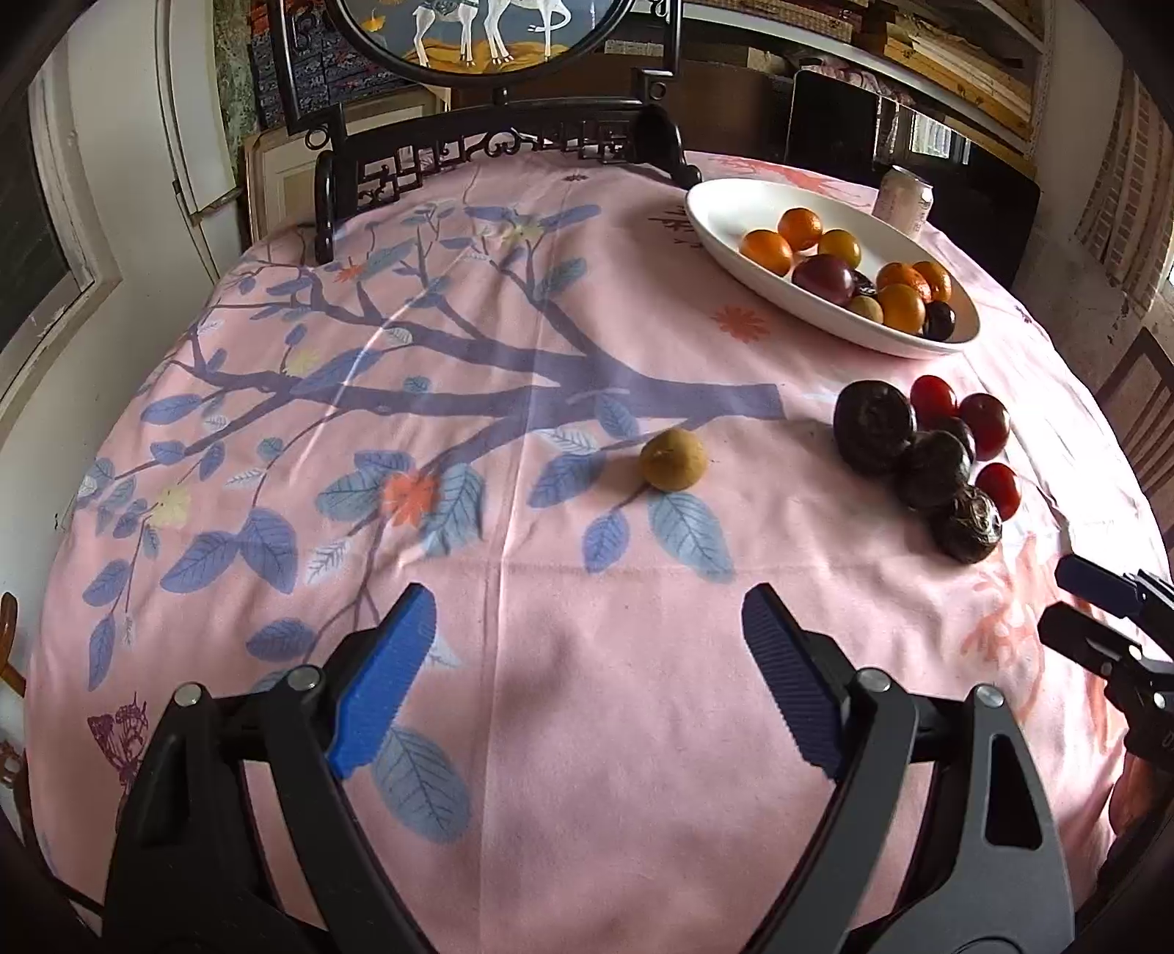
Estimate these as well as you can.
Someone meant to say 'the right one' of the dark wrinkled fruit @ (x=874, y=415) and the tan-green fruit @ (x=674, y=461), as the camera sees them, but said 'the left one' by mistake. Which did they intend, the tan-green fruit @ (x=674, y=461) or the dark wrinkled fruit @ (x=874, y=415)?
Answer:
the dark wrinkled fruit
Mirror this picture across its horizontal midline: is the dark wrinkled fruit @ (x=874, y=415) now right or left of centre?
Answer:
right
